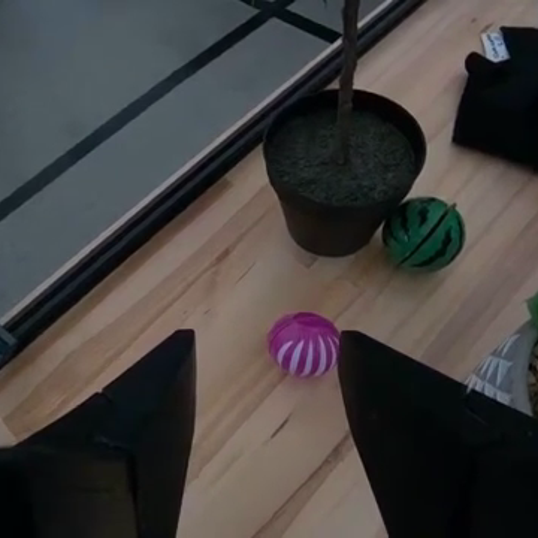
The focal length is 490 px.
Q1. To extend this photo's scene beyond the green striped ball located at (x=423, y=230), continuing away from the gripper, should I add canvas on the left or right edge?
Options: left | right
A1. right

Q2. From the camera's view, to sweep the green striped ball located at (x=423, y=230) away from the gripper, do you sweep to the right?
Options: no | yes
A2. yes

